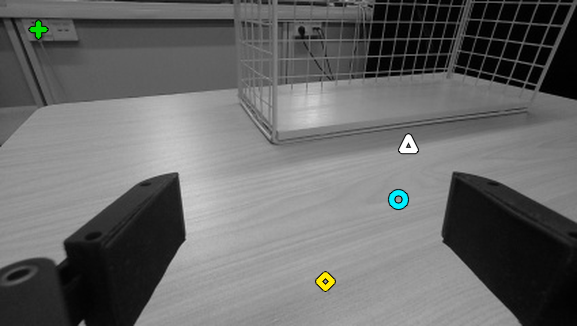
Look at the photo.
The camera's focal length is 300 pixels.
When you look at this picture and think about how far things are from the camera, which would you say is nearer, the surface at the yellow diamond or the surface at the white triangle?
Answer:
The surface at the yellow diamond.
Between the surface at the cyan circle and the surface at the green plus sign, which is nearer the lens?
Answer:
The surface at the cyan circle.
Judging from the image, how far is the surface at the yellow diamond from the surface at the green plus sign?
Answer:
160.5 centimetres.
